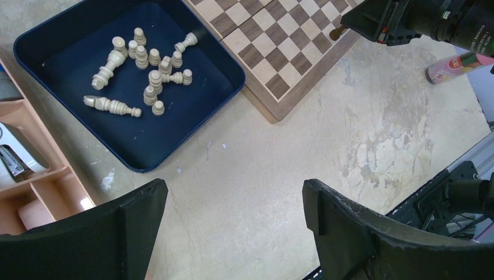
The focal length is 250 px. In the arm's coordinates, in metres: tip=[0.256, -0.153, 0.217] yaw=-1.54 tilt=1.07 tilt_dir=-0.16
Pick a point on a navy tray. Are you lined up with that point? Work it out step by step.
Navy tray: pixel (62, 49)
Going straight down, the gripper lands at: (193, 190)
Offset right in the picture: about -0.168 m
Offset up in the picture: about 0.166 m
Picture right, in the arm's axes = (cos(yaw), sin(yaw)) = (cos(-1.54), sin(-1.54)) = (0.031, -1.000)
Picture up, in the arm's axes = (-sin(yaw), cos(yaw)) = (1.000, 0.031)
Move = offset right * picture right + offset up * picture up = -0.168 * (0.031, -1.000) + 0.166 * (1.000, 0.031) = (0.161, 0.173) m
Goal = tip + move = (0.256, -0.153) + (0.161, 0.173) = (0.417, 0.020) m
Distance to move = sqrt(0.161^2 + 0.173^2) = 0.236 m
Lined up (within 0.02 m)? 0.236 >= 0.02, so no
